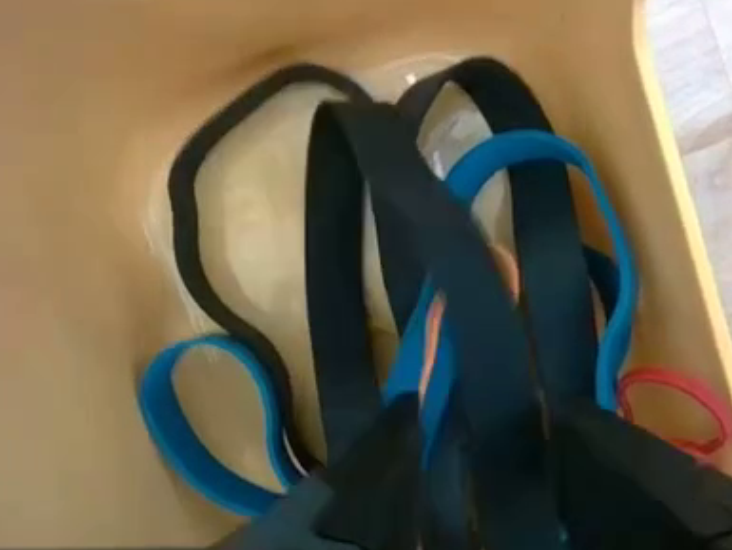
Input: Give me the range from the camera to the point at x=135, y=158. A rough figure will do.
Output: 16 cm
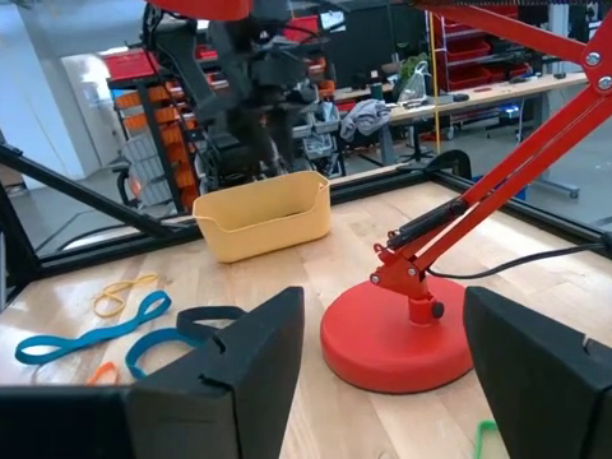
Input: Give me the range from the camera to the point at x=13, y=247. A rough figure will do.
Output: 69 cm
